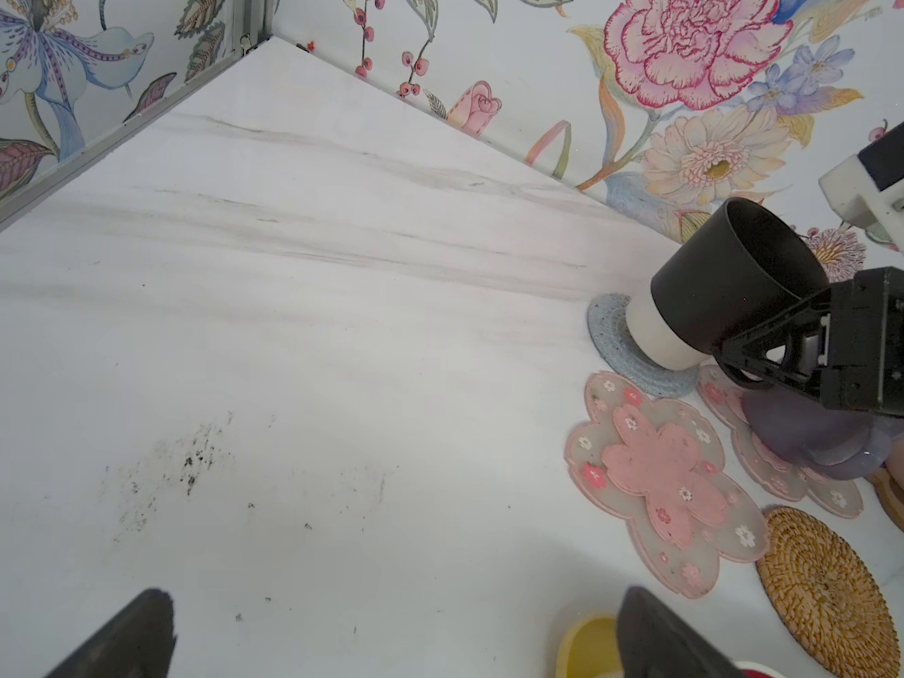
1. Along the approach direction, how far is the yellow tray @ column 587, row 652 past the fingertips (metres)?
That'd be 0.089 m.
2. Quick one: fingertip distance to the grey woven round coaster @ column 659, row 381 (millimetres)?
Something like 368 mm.
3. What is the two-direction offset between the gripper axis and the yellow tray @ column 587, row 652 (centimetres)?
The in-plane displacement from the gripper axis to the yellow tray @ column 587, row 652 amounts to 10.3 cm right and 15.2 cm down.
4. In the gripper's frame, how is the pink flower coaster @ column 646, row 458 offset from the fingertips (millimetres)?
The gripper should go 187 mm right, 128 mm down and 208 mm forward.
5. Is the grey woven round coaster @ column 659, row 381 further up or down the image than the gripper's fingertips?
In the image, the grey woven round coaster @ column 659, row 381 appears further up.
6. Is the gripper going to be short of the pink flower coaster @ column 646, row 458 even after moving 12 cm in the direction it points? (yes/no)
Yes.
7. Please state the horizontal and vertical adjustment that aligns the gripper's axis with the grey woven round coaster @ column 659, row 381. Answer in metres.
It's 0.225 m right and 0.104 m down.
